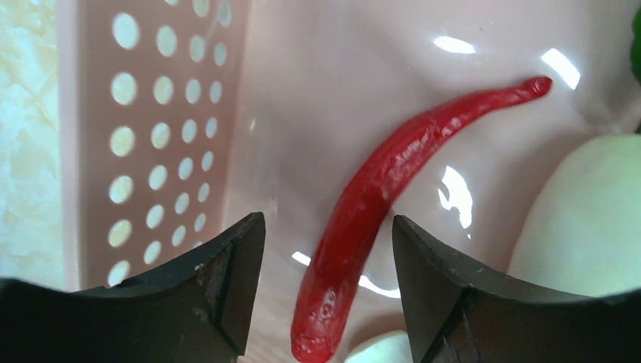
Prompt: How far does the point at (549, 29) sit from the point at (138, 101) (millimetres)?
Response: 150 mm

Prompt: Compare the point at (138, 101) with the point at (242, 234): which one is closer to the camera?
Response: the point at (138, 101)

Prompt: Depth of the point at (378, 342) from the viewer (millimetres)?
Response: 170 mm

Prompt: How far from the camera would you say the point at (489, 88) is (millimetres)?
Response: 135 mm

